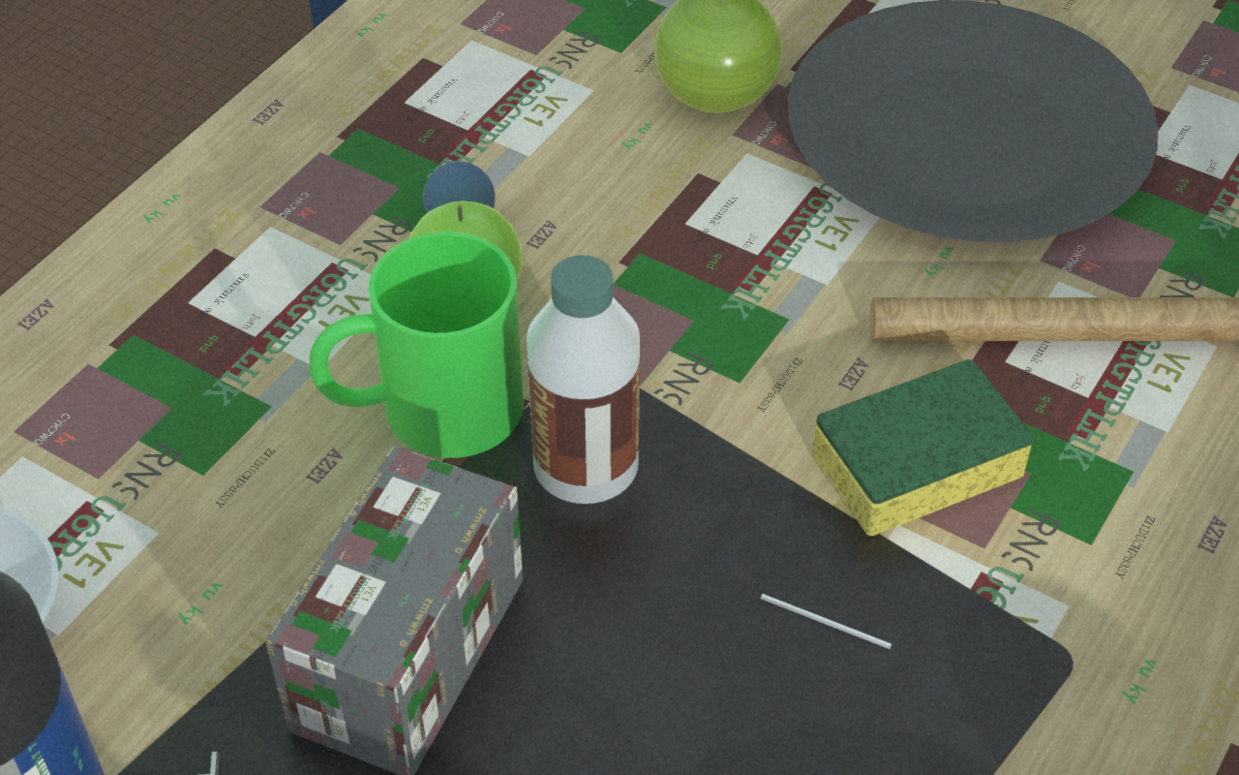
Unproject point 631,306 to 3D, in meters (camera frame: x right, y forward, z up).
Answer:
(0.007, 1.090, 0.047)

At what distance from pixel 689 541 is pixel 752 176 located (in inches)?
11.15

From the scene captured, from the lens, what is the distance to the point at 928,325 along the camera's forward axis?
3.455ft

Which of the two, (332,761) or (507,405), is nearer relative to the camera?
(332,761)

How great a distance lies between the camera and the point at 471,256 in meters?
0.999

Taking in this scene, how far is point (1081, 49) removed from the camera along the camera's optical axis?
121.5cm

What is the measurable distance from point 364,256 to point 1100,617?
470 millimetres

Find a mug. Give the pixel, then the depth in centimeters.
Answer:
(438, 372), 96.2 centimeters

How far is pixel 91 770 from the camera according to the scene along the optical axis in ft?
2.583

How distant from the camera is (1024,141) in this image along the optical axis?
117.8 centimetres

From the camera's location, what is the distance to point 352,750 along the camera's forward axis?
888 millimetres

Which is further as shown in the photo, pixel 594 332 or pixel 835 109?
pixel 835 109

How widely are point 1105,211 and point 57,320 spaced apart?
615mm

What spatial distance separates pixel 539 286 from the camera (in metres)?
1.101

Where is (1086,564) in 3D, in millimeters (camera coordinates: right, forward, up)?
(241, 969, -91)

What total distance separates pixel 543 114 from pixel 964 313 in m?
0.313

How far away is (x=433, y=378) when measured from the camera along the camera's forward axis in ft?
3.170

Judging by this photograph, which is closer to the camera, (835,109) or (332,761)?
(332,761)
